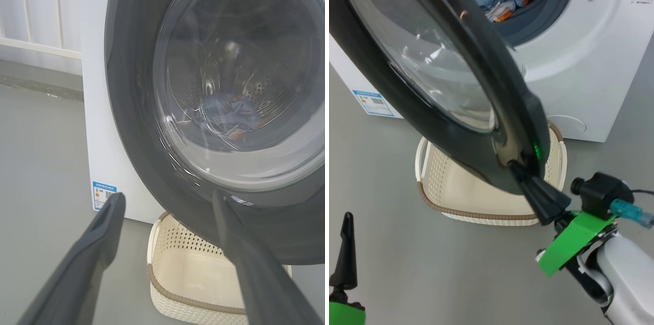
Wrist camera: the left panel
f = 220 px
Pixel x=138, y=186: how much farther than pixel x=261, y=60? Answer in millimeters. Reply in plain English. 143 millimeters.
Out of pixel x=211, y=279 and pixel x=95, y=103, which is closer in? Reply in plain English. Pretty sure it's pixel x=95, y=103.
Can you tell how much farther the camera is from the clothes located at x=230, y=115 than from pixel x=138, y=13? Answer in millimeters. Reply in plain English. About 162 millimeters.
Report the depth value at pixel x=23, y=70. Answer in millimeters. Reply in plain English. It's about 1182 millimeters away.
